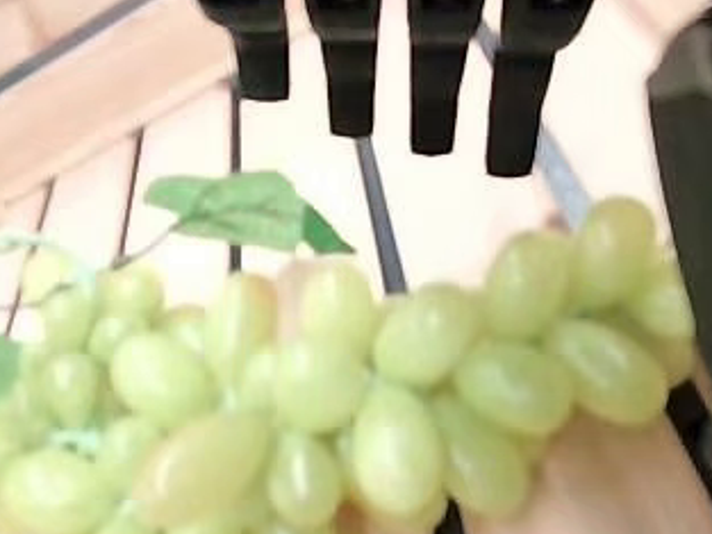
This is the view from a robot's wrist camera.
Can you tell how far the surface at column 87, row 316 is from the camera? (in inches)
=> 8.4 in
As seen in the photo, which lies farther from the camera: the surface at column 492, row 303 or the surface at column 85, row 353?
=> the surface at column 85, row 353
Measure how far the surface at column 87, row 316 and the surface at column 492, row 303 are from each other. (in inches)
=> 4.9 in
What depth does the camera see the surface at column 123, row 173 at? (in inches)
=> 12.8 in
How much distance separates the camera from the surface at column 483, row 351? (in inches)
=> 6.0 in
How far is the surface at column 658, row 280 from where the picture was taken? (in inches)
=> 5.9 in
Compute the norm of the vector from the surface at column 483, row 351 to the surface at column 658, row 280. (in inches)
=> 1.6 in
